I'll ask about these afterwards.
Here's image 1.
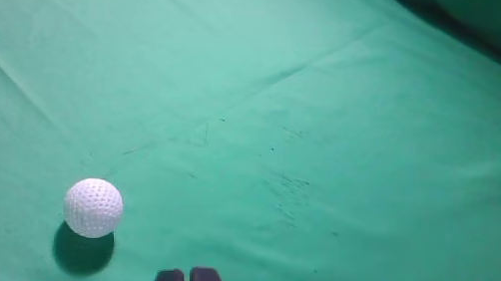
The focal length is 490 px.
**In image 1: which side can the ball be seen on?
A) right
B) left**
B) left

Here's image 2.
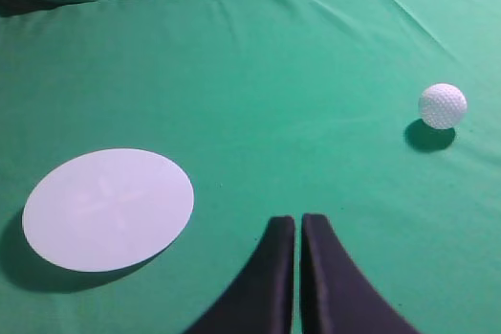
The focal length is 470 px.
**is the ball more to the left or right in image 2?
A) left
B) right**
B) right

